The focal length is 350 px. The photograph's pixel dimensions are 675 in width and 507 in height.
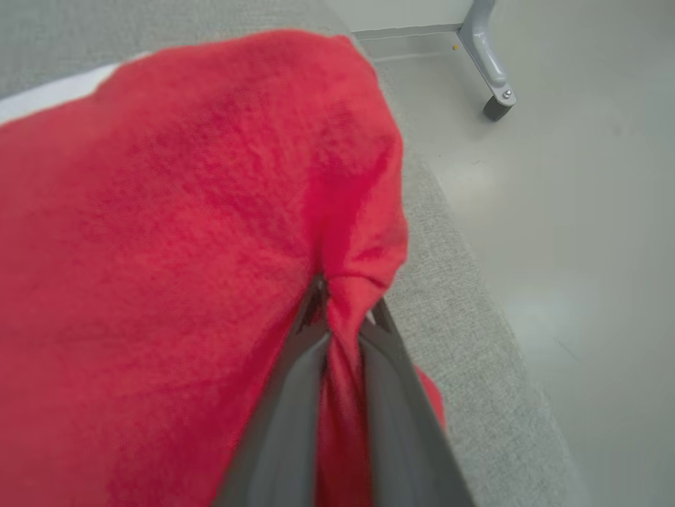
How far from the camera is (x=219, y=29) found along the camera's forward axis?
20.5 cm

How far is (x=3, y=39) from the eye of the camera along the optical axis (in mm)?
165

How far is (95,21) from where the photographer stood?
0.603 feet

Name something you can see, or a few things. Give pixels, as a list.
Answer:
- grey leg (490, 63)
- pale floor (616, 211)
- garment (124, 282)

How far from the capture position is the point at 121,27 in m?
0.19
